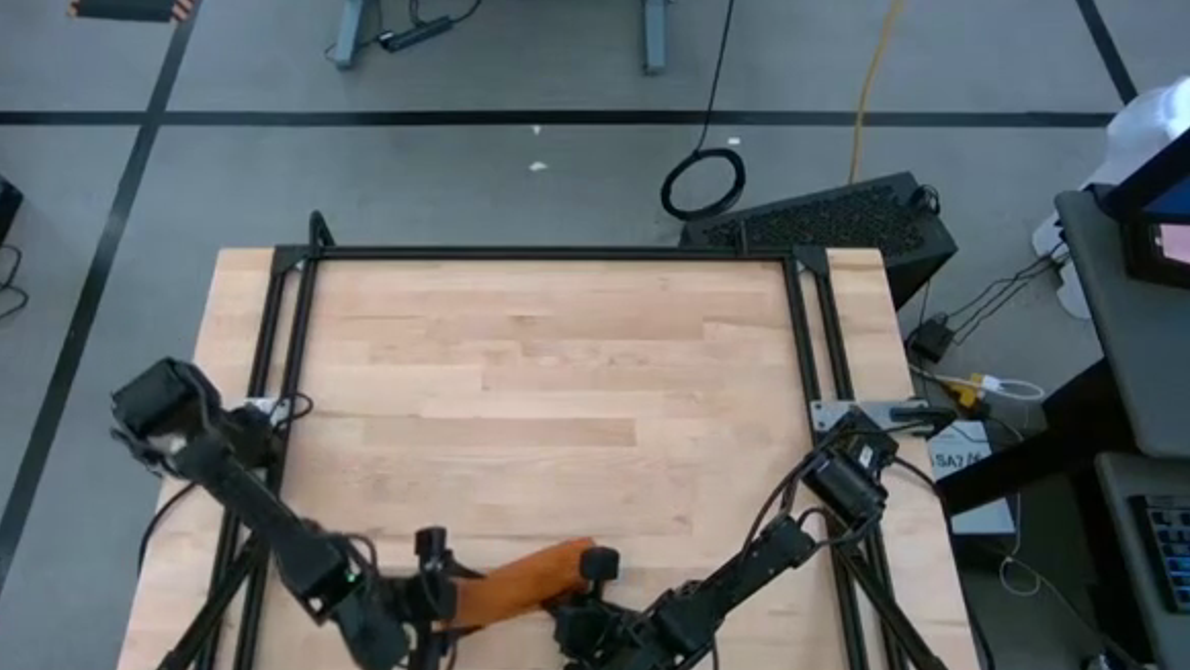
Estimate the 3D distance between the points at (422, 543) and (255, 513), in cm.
23.3
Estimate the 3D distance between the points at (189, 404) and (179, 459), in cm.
7.5
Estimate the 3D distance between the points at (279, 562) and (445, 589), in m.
0.187
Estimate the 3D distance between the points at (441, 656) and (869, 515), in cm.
51.3
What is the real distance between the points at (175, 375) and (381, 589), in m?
0.334
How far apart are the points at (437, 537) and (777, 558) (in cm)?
40.8
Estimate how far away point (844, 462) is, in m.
0.686
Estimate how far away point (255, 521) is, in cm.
68.1
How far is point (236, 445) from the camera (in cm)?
89.0
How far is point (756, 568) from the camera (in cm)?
69.4
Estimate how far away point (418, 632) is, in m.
0.804
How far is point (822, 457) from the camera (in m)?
0.696
